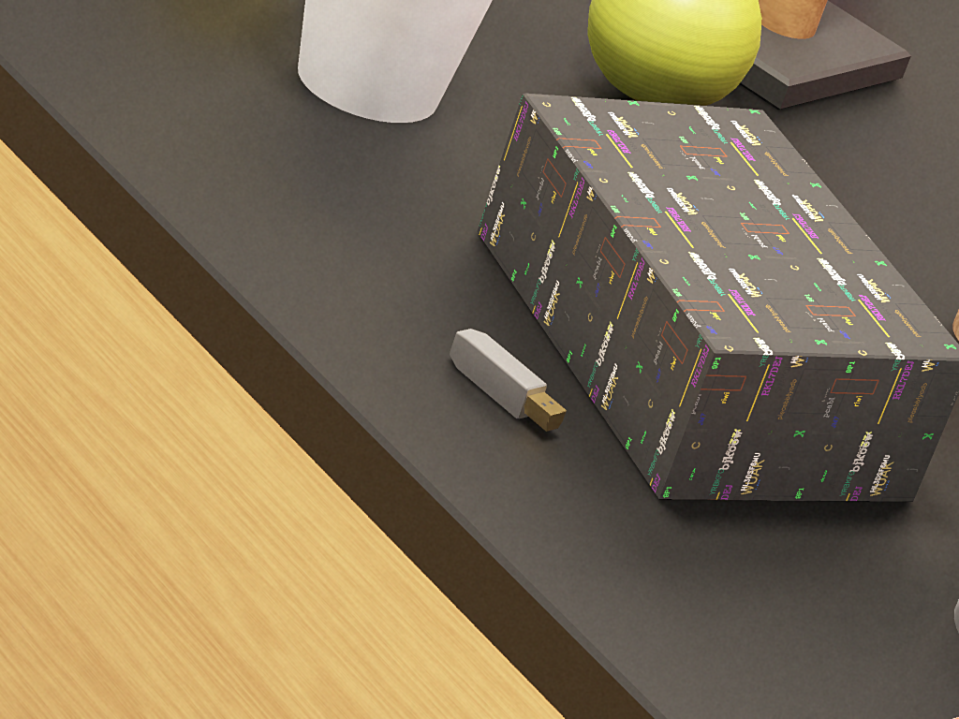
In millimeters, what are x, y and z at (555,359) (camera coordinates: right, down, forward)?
(27, 0, 1215)

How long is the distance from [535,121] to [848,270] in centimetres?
12.8

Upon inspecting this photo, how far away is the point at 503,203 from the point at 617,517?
0.168 meters

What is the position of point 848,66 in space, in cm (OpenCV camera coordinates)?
(15.9, -12.6, 147.2)

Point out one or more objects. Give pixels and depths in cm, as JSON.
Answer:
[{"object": "plug", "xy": [505, 378], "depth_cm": 117.2}]

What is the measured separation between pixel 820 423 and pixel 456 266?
164mm

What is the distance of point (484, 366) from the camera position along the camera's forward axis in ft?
3.867

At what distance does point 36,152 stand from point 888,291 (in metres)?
0.322

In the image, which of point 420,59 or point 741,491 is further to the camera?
point 420,59

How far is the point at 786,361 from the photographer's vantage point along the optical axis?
3.735 ft

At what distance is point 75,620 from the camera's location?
2301 mm

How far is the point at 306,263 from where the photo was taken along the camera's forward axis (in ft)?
4.009

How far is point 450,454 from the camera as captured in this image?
1.141 metres

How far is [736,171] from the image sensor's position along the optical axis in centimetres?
124.2

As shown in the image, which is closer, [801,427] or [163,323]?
[801,427]

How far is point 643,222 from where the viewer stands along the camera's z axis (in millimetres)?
1187

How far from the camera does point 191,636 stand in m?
2.323

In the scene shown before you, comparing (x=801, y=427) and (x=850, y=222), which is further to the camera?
(x=850, y=222)
